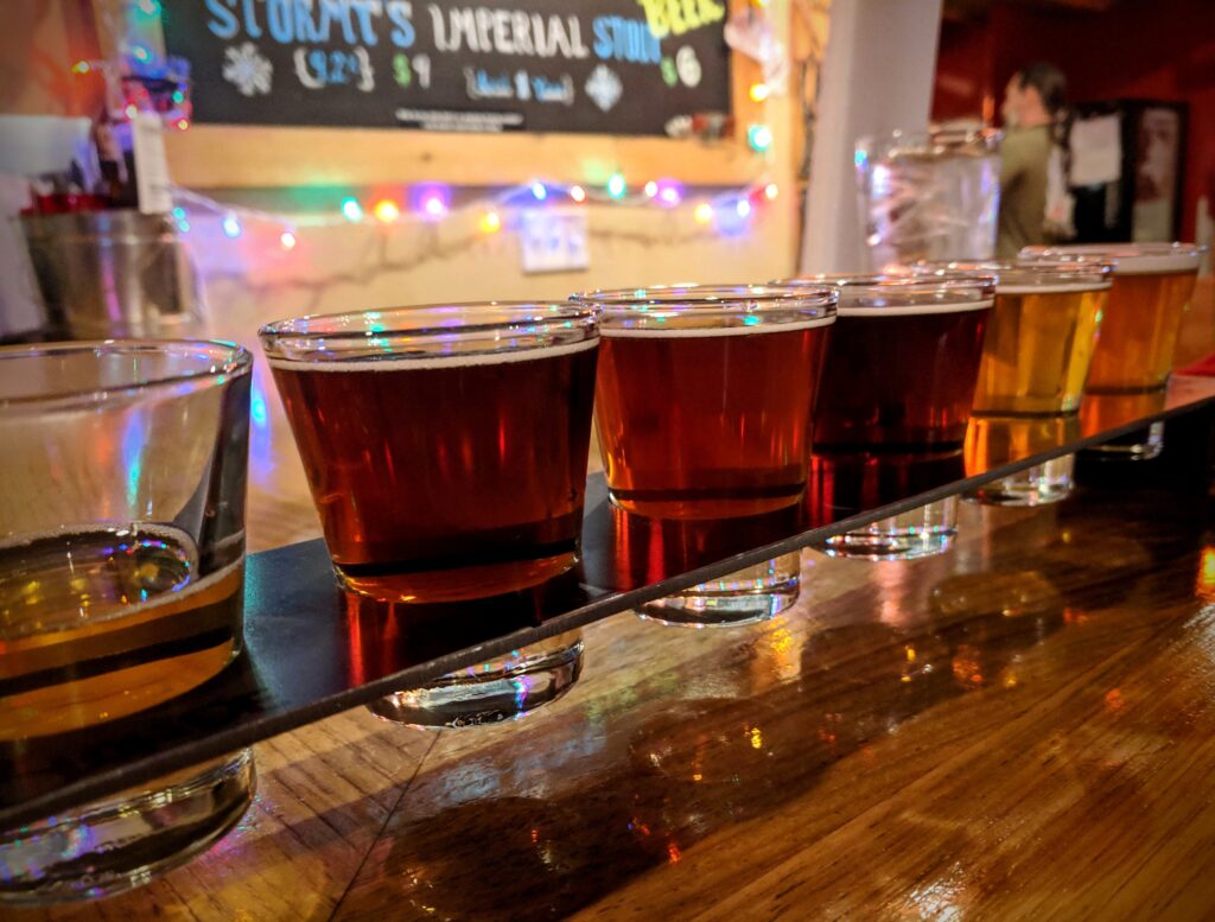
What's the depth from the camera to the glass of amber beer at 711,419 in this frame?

16 inches

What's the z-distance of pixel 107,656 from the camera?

13 inches

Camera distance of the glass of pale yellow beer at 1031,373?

19 inches

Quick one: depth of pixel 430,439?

14 inches

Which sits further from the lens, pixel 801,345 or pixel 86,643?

pixel 801,345

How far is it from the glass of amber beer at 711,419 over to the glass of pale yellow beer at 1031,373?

5 inches

